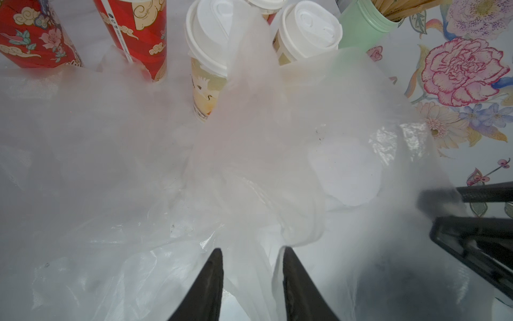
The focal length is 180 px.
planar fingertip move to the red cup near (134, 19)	Left 5.2 in, up 4.9 in
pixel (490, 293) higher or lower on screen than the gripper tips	Lower
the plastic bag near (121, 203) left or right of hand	Left
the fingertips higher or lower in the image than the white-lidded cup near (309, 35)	Lower
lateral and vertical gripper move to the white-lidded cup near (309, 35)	Right 2.7 in, up 4.4 in
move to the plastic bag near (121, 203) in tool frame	Left 7.5 in, down 3.4 in, forward 5.6 in
